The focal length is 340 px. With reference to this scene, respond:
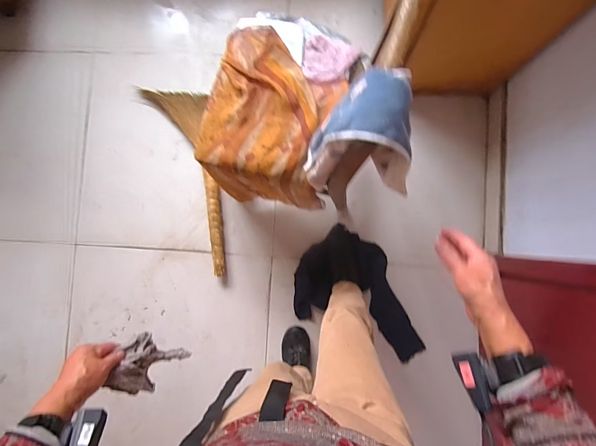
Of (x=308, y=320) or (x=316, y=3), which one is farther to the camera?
(x=316, y=3)

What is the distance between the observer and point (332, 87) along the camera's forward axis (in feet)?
2.870

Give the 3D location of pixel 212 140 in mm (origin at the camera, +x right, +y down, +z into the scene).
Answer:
(-222, -214, 890)

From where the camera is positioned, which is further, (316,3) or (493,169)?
(316,3)

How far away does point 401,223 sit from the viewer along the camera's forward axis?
4.022 feet

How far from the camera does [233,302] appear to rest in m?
1.308

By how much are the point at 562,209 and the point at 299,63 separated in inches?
33.95

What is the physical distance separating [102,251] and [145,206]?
0.773ft

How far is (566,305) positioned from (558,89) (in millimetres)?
654

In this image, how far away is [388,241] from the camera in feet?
4.102

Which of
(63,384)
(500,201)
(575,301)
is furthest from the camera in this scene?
(500,201)

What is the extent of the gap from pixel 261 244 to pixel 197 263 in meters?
0.256

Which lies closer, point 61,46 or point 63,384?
point 63,384

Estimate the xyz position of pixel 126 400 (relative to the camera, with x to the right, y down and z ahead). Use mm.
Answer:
(-658, 684, 1318)

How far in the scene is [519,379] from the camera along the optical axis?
0.384m

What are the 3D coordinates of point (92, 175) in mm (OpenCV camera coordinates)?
(-826, -192, 1383)

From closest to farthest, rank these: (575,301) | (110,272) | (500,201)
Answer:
1. (575,301)
2. (500,201)
3. (110,272)

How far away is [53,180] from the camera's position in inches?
55.18

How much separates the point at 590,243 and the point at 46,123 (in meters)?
2.005

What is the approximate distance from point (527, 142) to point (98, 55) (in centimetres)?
160.8

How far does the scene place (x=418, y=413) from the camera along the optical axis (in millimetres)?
1193

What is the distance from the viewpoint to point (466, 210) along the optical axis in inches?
51.62

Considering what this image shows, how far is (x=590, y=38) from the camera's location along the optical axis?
872 mm
